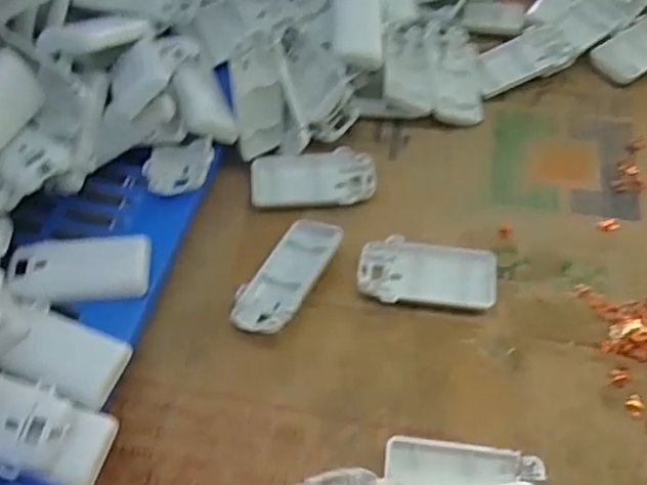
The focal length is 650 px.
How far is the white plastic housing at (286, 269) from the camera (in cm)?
46.7
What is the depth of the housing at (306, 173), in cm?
52.3
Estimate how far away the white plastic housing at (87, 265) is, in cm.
44.3
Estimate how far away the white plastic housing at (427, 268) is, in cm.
47.2
